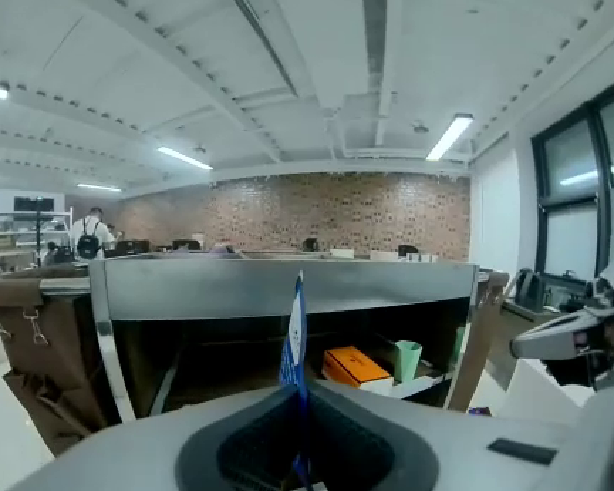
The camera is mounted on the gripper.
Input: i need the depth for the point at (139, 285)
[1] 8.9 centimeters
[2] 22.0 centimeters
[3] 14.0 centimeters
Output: 2
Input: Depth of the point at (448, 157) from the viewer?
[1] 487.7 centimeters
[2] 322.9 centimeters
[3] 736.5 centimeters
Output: 2
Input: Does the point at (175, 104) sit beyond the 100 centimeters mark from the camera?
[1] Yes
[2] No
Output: 1
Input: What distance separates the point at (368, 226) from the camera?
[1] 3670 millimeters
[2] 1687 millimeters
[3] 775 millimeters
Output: 1
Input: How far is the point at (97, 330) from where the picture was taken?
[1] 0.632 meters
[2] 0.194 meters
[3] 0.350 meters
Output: 2
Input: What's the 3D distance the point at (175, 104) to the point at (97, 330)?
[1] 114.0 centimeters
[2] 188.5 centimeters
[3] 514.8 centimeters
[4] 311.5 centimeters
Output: 4
